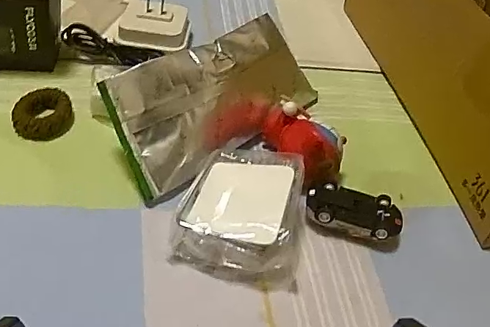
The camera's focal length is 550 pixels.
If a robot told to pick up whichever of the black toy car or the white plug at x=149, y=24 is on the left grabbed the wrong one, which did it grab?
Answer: The black toy car.
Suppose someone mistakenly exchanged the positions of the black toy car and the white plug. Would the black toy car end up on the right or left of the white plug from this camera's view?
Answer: Left.
